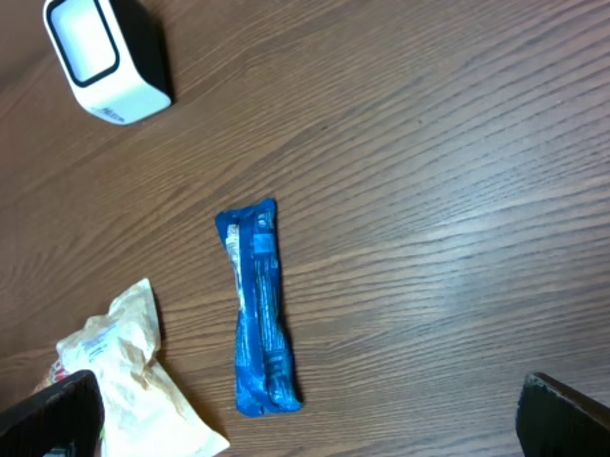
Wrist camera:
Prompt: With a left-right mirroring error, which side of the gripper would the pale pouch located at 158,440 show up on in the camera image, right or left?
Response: right

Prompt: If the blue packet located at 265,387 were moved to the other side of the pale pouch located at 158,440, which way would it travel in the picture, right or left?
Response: left

